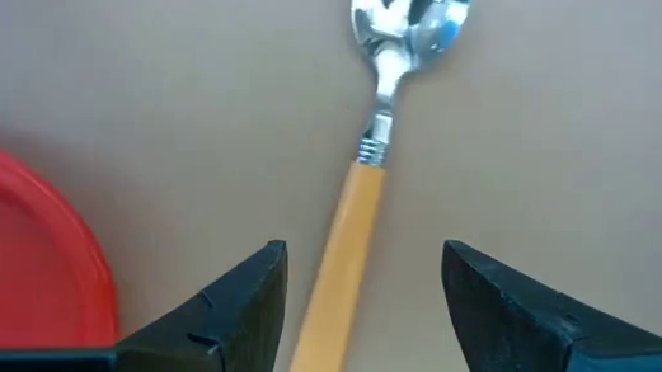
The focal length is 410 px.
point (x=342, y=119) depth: 208mm.
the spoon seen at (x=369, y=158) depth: 205mm.
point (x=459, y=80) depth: 211mm.
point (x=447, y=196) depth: 216mm.
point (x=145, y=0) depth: 195mm.
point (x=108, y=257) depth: 202mm.
